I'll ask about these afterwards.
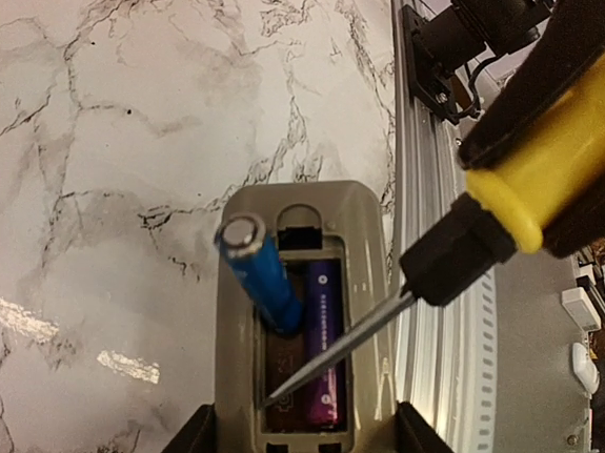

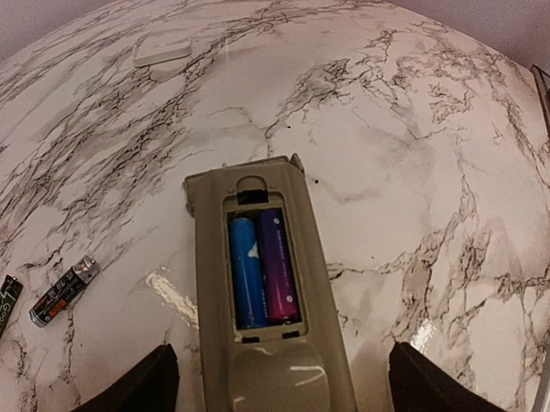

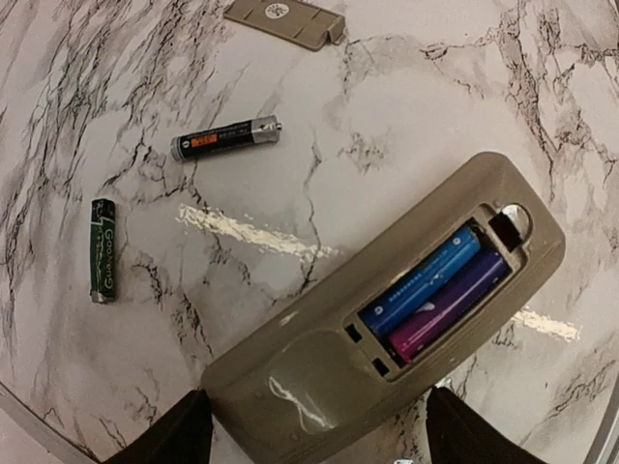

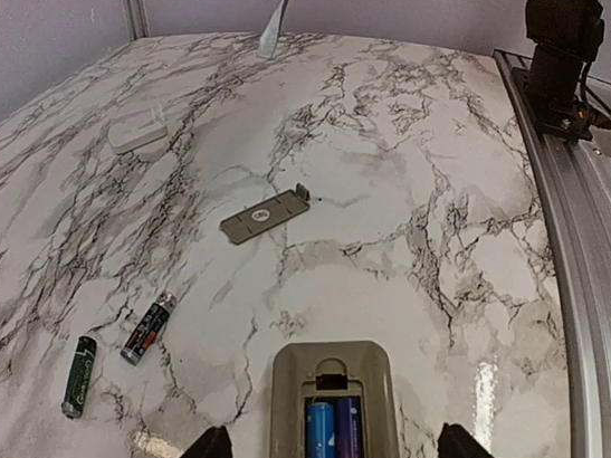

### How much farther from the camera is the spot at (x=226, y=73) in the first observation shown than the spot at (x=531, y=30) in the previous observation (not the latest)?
5.8 cm

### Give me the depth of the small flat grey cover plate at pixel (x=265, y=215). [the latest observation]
~24.2 cm

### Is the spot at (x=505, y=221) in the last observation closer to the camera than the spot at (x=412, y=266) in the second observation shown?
No

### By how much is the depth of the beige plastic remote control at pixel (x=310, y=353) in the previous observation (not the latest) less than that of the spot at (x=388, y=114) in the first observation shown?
17.6 cm

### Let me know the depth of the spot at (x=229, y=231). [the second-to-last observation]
~11.7 cm

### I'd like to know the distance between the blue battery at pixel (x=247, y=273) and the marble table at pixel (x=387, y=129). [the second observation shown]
~13.8 cm

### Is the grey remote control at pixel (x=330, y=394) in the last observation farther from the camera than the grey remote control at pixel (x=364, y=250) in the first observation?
Yes

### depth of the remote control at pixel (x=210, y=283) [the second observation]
~9.5 cm

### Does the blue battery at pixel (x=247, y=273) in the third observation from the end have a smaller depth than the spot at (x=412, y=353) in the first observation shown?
Yes

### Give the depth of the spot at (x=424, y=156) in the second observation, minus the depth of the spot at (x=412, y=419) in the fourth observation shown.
2.3 cm

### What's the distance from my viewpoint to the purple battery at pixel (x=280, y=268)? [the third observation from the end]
~9.7 cm

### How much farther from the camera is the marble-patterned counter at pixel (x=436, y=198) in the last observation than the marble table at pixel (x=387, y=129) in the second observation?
7.3 cm

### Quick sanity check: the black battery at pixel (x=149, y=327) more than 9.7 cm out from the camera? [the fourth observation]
Yes

